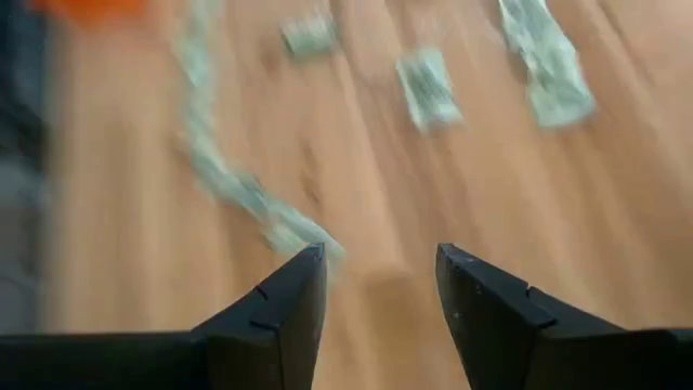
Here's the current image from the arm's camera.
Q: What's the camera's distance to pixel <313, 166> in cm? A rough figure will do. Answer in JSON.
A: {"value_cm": 26}
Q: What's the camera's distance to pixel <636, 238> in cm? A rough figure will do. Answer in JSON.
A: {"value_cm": 20}
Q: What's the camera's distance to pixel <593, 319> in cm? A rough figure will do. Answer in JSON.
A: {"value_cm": 6}
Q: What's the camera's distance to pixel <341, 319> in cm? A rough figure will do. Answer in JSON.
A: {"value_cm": 23}
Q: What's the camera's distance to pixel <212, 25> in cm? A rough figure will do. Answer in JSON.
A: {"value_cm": 32}
